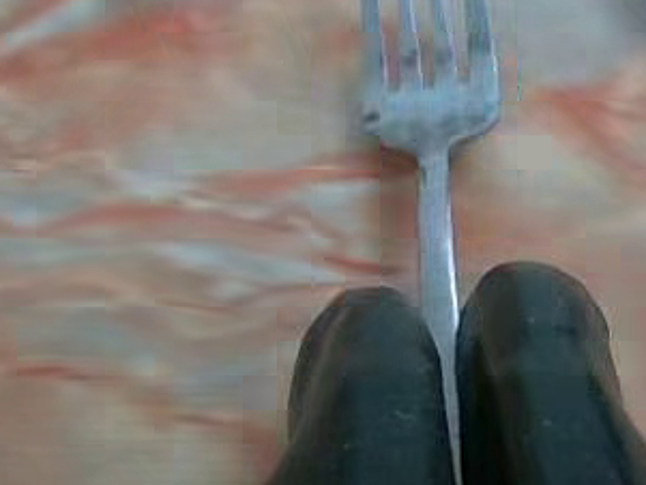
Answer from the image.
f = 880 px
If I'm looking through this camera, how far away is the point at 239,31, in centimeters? Approx. 19.6 centimeters
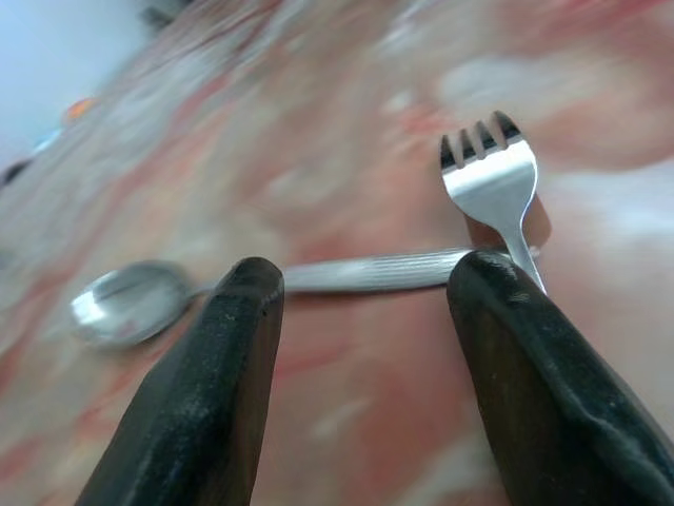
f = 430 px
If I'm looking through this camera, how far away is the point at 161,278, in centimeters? Approx. 18.8 centimeters
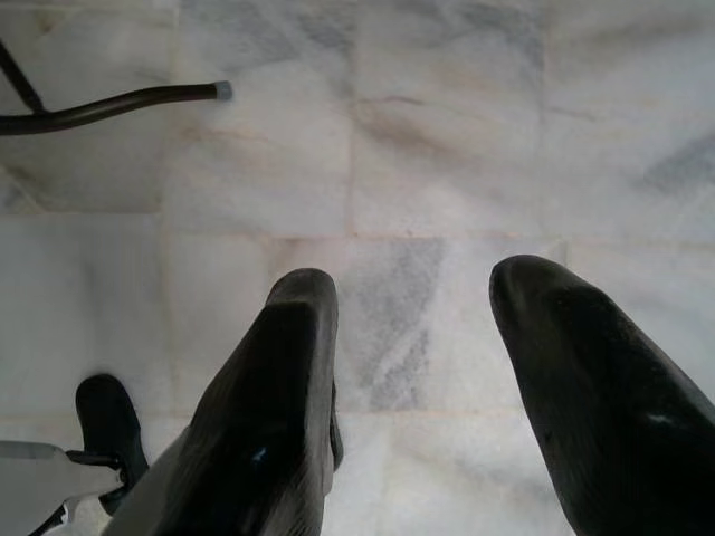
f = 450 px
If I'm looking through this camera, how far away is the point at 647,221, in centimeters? Approx. 68.5 centimeters
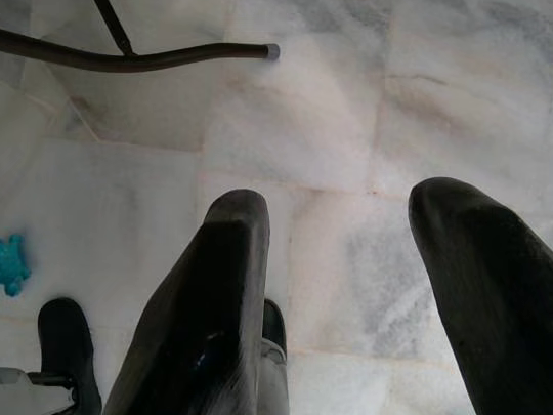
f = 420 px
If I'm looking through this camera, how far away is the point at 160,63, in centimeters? Approx. 54.7 centimeters
